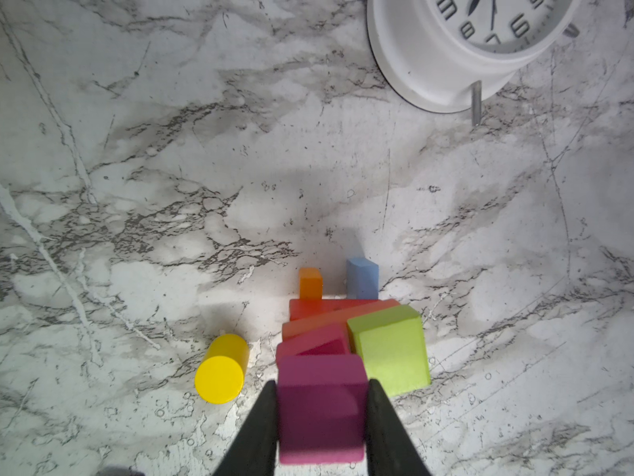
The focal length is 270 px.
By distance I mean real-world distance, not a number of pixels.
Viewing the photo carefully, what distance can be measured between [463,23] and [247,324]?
0.719 ft

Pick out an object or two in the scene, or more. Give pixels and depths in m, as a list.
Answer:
- orange leg (310,284): 0.166 m
- yellow cylinder (221,373): 0.162 m
- green cube (389,350): 0.111 m
- light-blue leg (361,279): 0.170 m
- magenta-pink cube (321,411): 0.085 m

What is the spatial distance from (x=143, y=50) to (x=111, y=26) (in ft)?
0.068

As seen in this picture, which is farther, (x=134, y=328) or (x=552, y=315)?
(x=552, y=315)

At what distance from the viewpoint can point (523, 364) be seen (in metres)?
0.223

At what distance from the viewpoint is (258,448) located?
6.4 cm

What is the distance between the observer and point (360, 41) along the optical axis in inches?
7.30

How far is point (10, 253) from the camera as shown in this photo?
0.171 metres

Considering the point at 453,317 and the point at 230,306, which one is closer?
the point at 230,306

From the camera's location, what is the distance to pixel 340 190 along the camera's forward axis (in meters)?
0.192

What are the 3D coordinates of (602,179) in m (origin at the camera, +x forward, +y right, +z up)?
(0.217, 0.232, 0.045)

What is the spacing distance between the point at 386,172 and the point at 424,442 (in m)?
0.209

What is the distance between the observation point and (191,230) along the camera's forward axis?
7.18 inches

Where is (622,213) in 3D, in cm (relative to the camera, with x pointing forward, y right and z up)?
(22.2, 25.6, 1.9)

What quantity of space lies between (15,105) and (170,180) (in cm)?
9.5

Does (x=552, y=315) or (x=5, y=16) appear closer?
(x=5, y=16)

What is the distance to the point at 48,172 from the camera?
0.556ft

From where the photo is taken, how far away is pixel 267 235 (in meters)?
0.189
